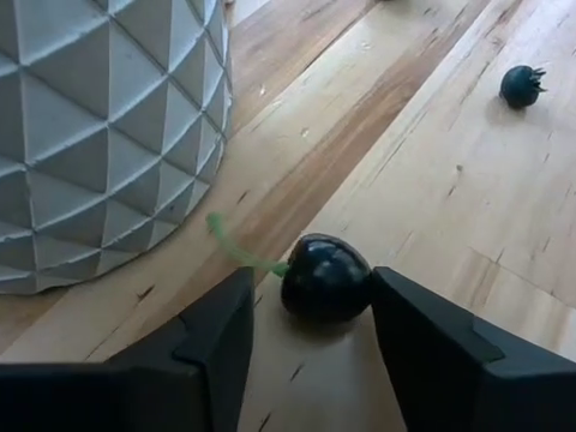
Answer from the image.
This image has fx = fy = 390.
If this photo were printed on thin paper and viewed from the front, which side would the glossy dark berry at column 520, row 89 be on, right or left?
right

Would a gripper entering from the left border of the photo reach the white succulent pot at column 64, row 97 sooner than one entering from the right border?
yes

